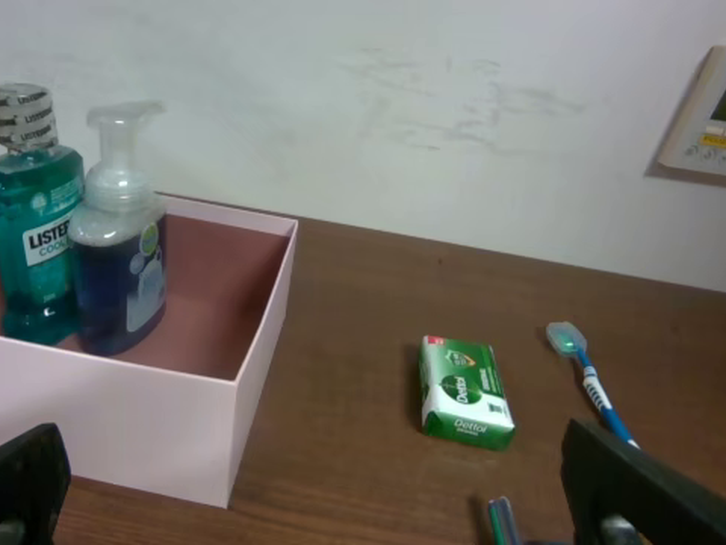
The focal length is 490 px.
Which side of centre, right or left, is the only one the teal mouthwash bottle at pixel (29, 180) is present in?
[A] left
[B] right
-> A
For a narrow frame that holds only half the photo, right or left, which half should go in so the blue bottle at pixel (117, 229) is included?
[A] right
[B] left
-> B
